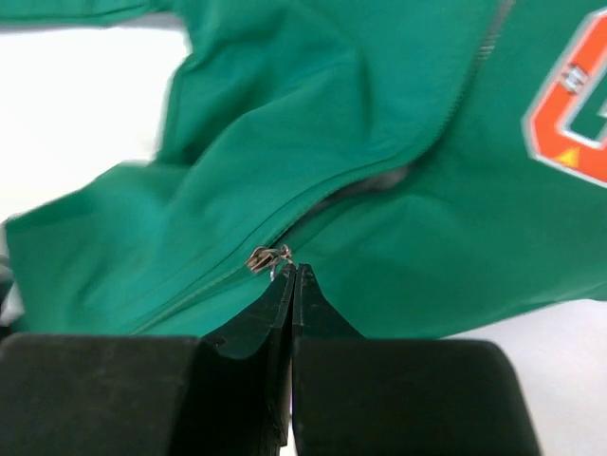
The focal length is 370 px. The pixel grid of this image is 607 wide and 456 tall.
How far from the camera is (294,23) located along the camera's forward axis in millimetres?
234

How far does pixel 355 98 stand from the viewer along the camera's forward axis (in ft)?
0.78

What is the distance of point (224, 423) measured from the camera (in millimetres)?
45

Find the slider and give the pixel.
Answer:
[268, 258]

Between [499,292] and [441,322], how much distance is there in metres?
0.04

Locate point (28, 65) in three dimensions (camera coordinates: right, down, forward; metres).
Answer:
(-0.225, -0.127, 0.293)

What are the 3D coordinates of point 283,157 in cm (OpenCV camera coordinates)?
(-1.6, -3.8, 20.9)

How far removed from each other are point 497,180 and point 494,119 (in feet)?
0.13

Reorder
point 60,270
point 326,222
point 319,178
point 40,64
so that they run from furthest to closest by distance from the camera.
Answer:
point 40,64 → point 326,222 → point 319,178 → point 60,270

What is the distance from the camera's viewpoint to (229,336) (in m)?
0.08

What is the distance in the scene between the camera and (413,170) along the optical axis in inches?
10.09

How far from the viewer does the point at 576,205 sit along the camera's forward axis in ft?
0.78

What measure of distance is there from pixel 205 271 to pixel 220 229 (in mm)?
22

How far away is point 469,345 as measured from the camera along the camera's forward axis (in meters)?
0.03

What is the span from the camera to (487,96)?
236 mm

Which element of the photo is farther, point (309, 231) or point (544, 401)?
point (544, 401)

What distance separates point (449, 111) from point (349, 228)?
9.8 cm

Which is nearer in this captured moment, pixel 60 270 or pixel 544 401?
pixel 60 270
